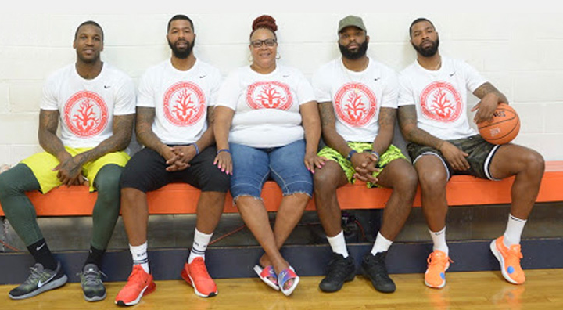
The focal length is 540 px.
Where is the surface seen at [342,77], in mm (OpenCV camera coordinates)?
(353, -448, 3119)

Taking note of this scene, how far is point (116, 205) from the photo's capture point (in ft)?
8.72

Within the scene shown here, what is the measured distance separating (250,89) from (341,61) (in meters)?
0.60

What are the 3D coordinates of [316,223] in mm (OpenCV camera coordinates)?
(218, 428, 3360)

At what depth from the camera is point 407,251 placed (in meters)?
2.87

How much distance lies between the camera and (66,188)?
280cm

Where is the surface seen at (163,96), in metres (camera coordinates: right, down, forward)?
(-0.67, -0.33, 3.02)

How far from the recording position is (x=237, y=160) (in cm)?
277

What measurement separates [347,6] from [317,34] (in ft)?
0.84

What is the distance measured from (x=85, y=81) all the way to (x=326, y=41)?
145cm

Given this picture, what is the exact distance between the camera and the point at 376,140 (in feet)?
9.73

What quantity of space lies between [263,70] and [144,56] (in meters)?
0.80

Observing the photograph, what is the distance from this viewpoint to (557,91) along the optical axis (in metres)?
3.48

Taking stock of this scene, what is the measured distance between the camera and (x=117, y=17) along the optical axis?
325cm

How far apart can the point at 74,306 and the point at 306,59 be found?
75.1 inches

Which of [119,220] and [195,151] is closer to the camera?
[195,151]

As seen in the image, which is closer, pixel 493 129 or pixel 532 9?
pixel 493 129

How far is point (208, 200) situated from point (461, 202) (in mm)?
1348

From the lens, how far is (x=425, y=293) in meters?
2.59

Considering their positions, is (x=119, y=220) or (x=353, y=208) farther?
(x=119, y=220)

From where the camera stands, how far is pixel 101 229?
8.73 feet
